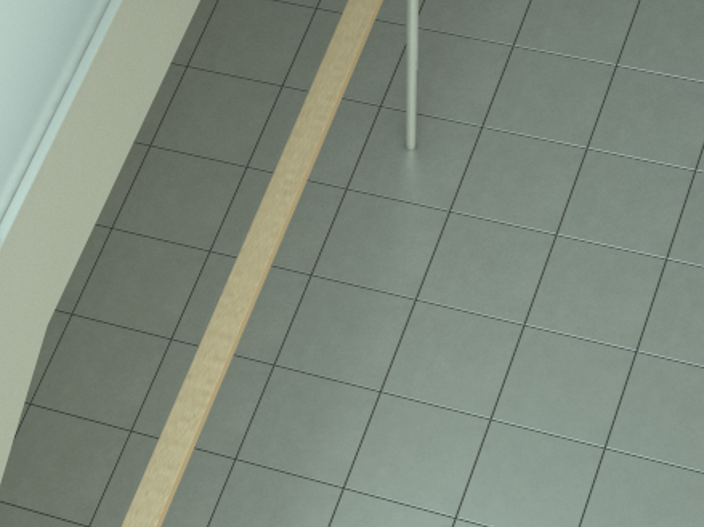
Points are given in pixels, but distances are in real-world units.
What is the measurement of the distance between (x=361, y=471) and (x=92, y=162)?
5.19ft

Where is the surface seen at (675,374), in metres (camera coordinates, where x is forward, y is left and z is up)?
(4.00, -0.90, -0.31)

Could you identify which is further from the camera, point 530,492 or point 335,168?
point 335,168

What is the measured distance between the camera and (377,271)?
168 inches

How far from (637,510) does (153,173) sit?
72.4 inches

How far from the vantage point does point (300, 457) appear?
12.7 feet

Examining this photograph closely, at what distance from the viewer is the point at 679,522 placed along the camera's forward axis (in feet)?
12.2

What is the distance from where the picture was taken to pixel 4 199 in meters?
2.27

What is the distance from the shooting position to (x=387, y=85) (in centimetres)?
469

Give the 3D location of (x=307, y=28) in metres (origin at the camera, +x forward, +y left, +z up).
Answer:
(4.85, 0.15, 0.70)

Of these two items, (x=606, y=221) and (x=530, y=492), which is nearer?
(x=530, y=492)

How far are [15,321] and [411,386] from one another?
6.08 feet

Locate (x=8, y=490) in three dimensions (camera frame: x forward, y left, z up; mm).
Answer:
(3861, 972, -607)

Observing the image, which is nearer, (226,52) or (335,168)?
(335,168)

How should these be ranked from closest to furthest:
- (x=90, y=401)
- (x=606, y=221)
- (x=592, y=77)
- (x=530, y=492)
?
(x=530, y=492) → (x=90, y=401) → (x=606, y=221) → (x=592, y=77)

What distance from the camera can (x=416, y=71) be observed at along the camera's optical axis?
14.1 feet

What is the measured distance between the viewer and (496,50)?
4.75 meters

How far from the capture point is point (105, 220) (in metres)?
4.43

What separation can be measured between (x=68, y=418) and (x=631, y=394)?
1.59 metres

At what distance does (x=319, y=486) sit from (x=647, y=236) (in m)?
1.22

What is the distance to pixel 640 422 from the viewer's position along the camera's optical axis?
3.90 metres

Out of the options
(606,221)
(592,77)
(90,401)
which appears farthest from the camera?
(592,77)

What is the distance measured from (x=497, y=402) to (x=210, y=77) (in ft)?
4.91
